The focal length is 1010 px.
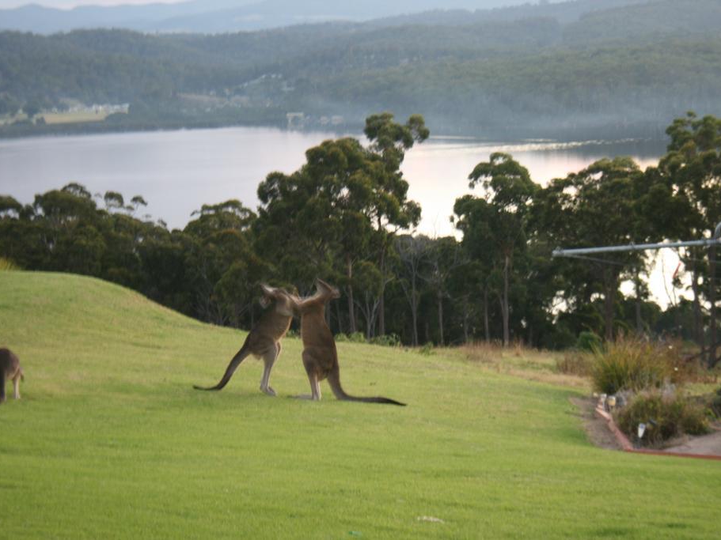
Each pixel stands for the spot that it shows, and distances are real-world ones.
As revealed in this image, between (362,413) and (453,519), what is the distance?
4879 millimetres

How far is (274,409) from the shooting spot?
1112 cm

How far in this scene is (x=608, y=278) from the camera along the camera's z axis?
4074 cm

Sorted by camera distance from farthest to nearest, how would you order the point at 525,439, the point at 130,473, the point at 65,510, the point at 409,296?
1. the point at 409,296
2. the point at 525,439
3. the point at 130,473
4. the point at 65,510

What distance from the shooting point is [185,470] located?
7.67 m

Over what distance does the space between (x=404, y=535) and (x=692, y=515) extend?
2278 mm

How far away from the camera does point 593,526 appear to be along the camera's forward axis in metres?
6.55

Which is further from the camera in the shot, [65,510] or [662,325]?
[662,325]

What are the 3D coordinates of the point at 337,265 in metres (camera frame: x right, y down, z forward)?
(-0.98, -0.20, 43.20)

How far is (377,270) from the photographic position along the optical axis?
39.3 metres

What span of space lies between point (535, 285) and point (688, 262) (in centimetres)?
865

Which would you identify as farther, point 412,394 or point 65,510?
point 412,394

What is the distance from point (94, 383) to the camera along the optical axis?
11.9 meters

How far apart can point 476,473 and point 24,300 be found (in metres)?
11.8

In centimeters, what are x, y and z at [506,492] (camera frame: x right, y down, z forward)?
(108, 165, 751)

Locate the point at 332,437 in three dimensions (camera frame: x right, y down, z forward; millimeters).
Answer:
(-274, 1612, 9731)

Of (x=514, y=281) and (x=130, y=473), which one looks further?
(x=514, y=281)

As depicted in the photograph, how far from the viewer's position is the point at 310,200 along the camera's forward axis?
127 feet

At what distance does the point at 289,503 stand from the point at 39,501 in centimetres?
157

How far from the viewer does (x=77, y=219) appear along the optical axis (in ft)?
164

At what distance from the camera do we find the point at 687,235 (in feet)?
115

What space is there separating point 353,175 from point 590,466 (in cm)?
3097

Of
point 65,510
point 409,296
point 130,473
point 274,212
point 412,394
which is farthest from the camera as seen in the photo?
point 409,296
